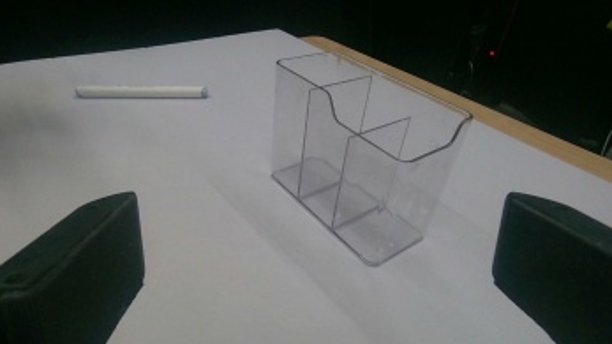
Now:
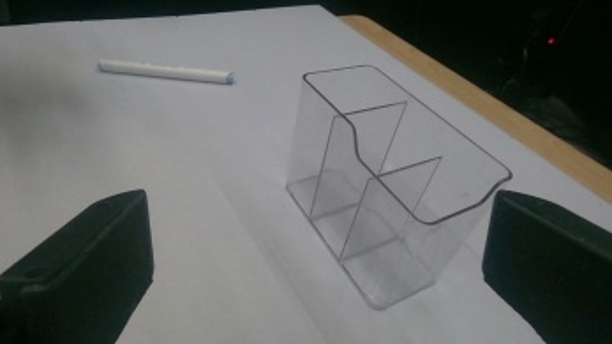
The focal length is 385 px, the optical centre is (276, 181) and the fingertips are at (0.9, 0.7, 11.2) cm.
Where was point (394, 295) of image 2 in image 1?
[386, 252]
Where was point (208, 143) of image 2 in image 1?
[192, 148]
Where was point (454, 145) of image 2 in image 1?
[418, 106]
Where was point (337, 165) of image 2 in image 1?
[317, 153]
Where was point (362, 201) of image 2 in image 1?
[343, 174]
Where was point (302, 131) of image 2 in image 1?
[281, 114]
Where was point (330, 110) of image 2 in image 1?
[306, 85]
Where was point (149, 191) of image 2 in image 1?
[138, 193]
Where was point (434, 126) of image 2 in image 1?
[400, 90]
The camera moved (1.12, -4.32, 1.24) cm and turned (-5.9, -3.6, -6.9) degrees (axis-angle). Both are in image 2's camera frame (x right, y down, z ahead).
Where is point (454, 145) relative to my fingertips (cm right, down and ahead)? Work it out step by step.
In image 1: (418, 106)
Lens distortion: small
With the camera's turn undone = (418, 106) rotated by (5.9, 3.6, 6.9) degrees = (461, 82)
Parallax in y = 82 − 145 = -63 px
Pixels from centre = 82 − 181 = -99 px
Depth = (focal length × move down − pixels from centre × move ahead) / parallax = (385 × (-4.32) − (-99) × 1.24) / (-63) = (-1663.2 − (-122.76)) / (-63) = -1540.44 / (-63) = 24.5 cm
Right of the camera = (x − centre x) × depth / focal length = (454 − 276) × 24.5 / 385 = 11.3 cm
Down from the camera = (y − centre y) × depth / focal length = (145 − 181) × 24.5 / 385 = -2.3 cm
From the fingertips = (right, down, depth) − fingertips = (11.3, -2.3, 24.5) − (0.9, 0.7, 11.2) = (10.4, -3.0, 13.3) cm
If I closed now, would that point be between the fingertips? no
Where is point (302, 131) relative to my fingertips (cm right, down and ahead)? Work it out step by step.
In image 1: (281, 114)
Lens distortion: small
With the camera's turn undone = (281, 114) rotated by (5.9, 3.6, 6.9) degrees = (316, 75)
Parallax in y = 75 − 131 = -56 px
Pixels from centre = 75 − 181 = -106 px
Depth = (focal length × move down − pixels from centre × move ahead) / parallax = (385 × (-4.32) − (-106) × 1.24) / (-56) = (-1663.2 − (-131.44)) / (-56) = -1531.76 / (-56) = 27.4 cm
Right of the camera = (x − centre x) × depth / focal length = (302 − 276) × 27.4 / 385 = 1.9 cm
Down from the camera = (y − centre y) × depth / focal length = (131 − 181) × 27.4 / 385 = -3.6 cm
From the fingertips = (right, down, depth) − fingertips = (1.9, -3.6, 27.4) − (0.9, 0.7, 11.2) = (1.0, -4.3, 16.2) cm
If I closed now, would that point be between the fingertips? no
